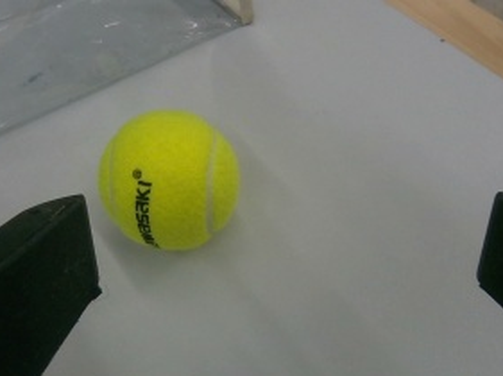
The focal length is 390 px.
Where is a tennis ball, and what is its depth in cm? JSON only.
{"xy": [169, 179], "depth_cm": 16.1}
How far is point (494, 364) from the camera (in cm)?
18.7
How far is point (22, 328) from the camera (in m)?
0.064
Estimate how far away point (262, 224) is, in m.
0.219
